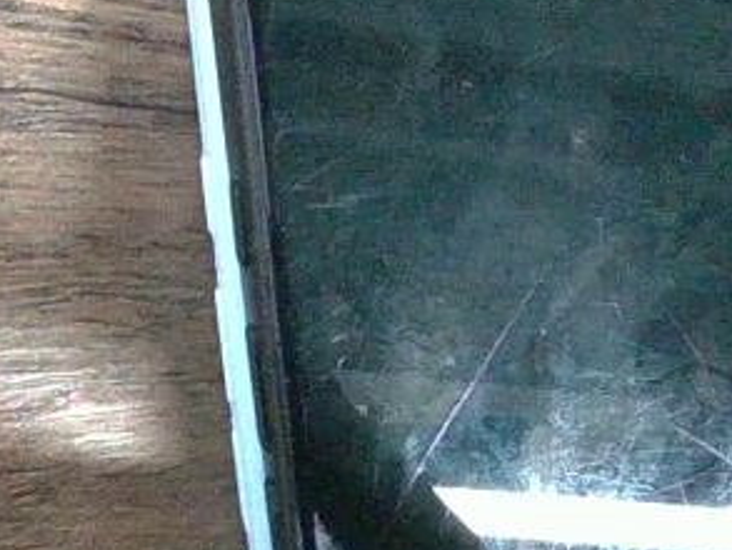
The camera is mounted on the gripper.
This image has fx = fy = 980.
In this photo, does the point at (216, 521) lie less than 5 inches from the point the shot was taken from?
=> yes
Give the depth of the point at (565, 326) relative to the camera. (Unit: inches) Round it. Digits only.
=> 4
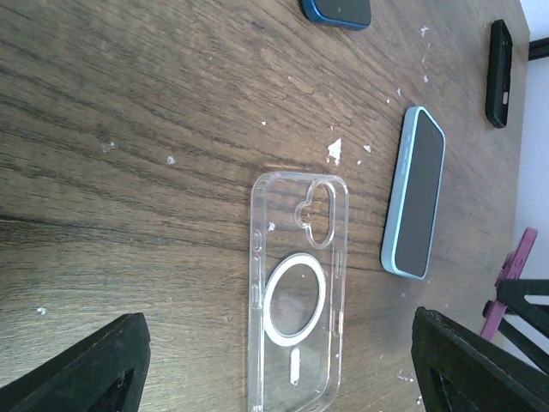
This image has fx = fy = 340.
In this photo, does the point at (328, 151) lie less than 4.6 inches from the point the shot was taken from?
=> no
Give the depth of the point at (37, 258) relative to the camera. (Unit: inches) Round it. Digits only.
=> 4
